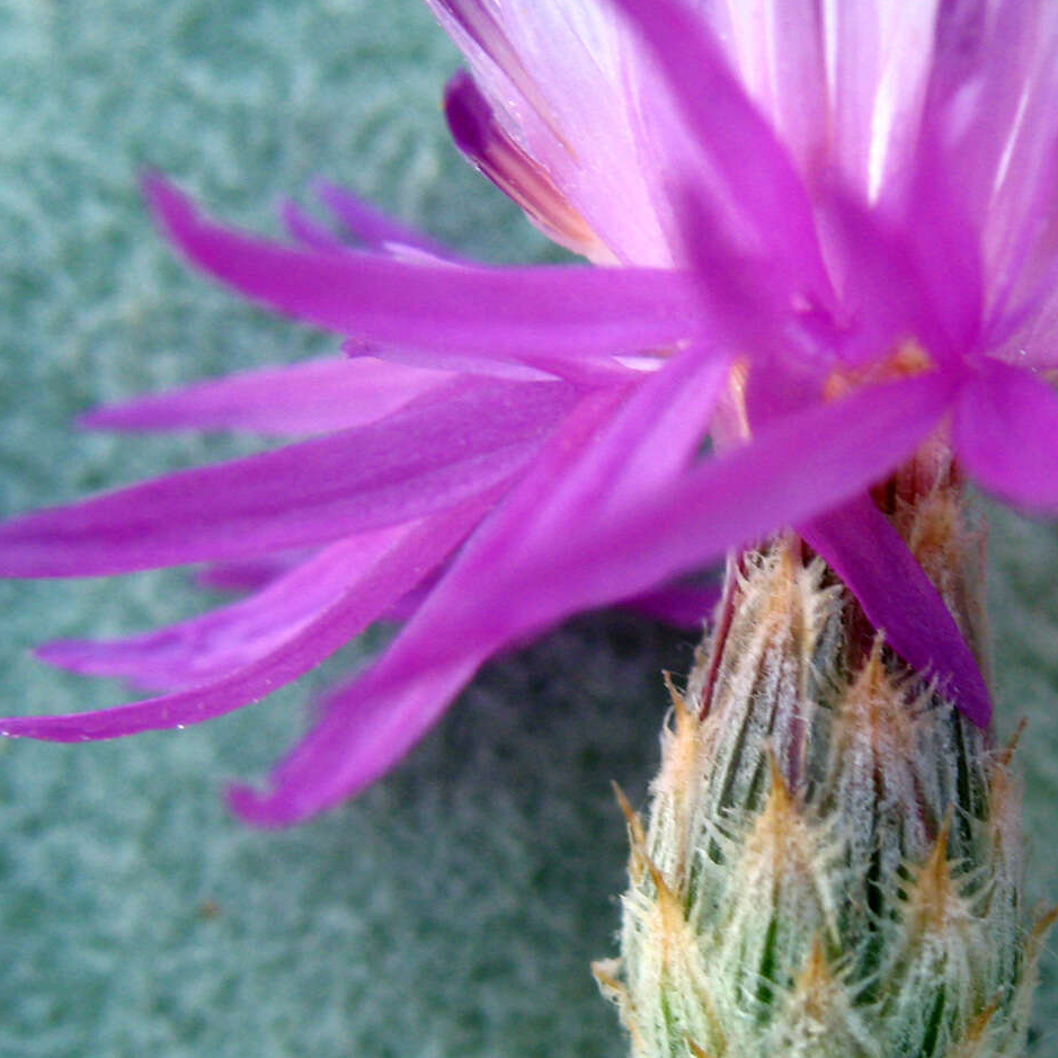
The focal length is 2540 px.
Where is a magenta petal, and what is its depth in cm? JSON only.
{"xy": [592, 571], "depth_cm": 3.4}
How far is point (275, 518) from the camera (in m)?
0.039
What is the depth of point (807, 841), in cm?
4.0
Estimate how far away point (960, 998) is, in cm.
4.0
